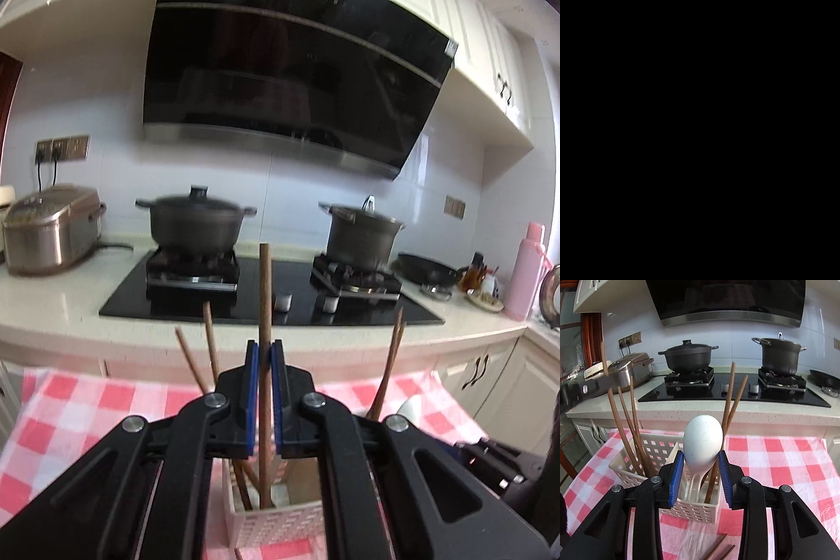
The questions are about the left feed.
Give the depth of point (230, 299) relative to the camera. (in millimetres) 539 millimetres
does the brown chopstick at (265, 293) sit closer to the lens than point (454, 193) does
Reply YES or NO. YES
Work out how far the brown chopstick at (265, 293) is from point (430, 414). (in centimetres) 47.7 centimetres
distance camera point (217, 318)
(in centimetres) 46.0 centimetres
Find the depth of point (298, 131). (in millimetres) 726 millimetres
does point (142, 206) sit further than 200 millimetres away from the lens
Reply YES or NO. YES
